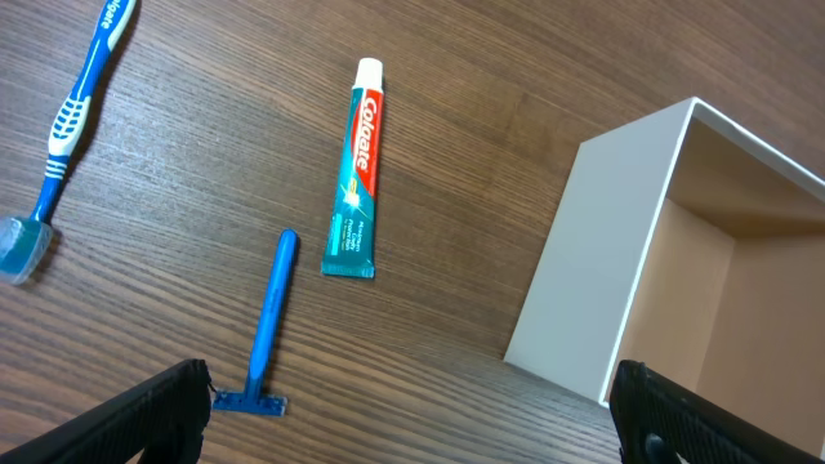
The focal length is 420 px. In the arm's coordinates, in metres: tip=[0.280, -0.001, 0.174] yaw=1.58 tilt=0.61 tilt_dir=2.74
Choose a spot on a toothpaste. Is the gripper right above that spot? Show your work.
Toothpaste: at (348, 262)
Spot straight below the gripper: (333, 311)
Gap right in the picture ≈ 0.007 m
Gap up in the picture ≈ 0.032 m
Picture right, in the arm's axes = (cos(yaw), sin(yaw)) = (cos(1.58), sin(1.58)) = (-0.009, 1.000)
Picture up, in the arm's axes = (-sin(yaw), cos(yaw)) = (-1.000, -0.009)
Move = gap right × picture right + gap up × picture up = 0.007 × (-0.009, 1.000) + 0.032 × (-1.000, -0.009) = (-0.032, 0.007) m
Target = tip + move = (0.280, -0.001) + (-0.032, 0.007) = (0.248, 0.006) m
Length of the move = √((-0.032)² + 0.007²) = 0.033 m
Lined up (within 0.02 m)? 0.033 ≥ 0.02, so no
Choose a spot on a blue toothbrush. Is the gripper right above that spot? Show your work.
Blue toothbrush: at (27, 233)
Spot straight below the gripper: (333, 311)
Gap right in the picture ≈ -0.164 m
Gap up in the picture ≈ 0.044 m
Picture right, in the arm's axes = (cos(yaw), sin(yaw)) = (cos(1.58), sin(1.58)) = (-0.009, 1.000)
Picture up, in the arm's axes = (-sin(yaw), cos(yaw)) = (-1.000, -0.009)
Move = gap right × picture right + gap up × picture up = -0.164 × (-0.009, 1.000) + 0.044 × (-1.000, -0.009) = (-0.043, -0.164) m
Target = tip + move = (0.280, -0.001) + (-0.043, -0.164) = (0.237, -0.165) m
Length of the move = √((-0.043)² + (-0.164)²) = 0.170 m
Lined up (within 0.02 m)? 0.170 ≥ 0.02, so no
